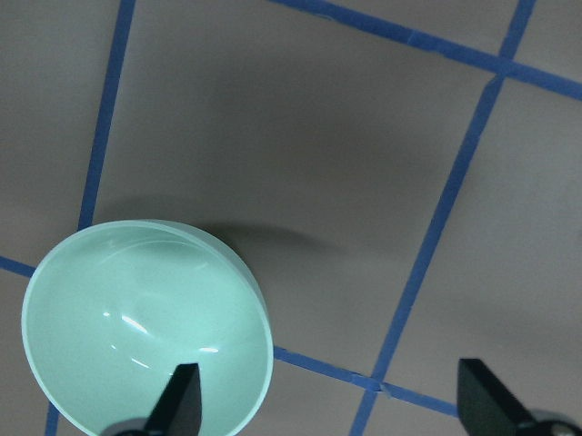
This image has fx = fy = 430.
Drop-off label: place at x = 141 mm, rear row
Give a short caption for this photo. Mint green bowl on blue-lined grey surface
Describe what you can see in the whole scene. A plain, shiny mint green bowl sits at the lower left on a grey surface crossed by dark blue lines in a grid. The dark tips of your gripper show at the bottom edge, one overlapping the bowl and the other towards the right. The rest of the surface in view is empty.
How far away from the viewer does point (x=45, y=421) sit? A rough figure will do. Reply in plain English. Approximately 36 cm.
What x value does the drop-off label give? The label gives an x value of 141 mm.
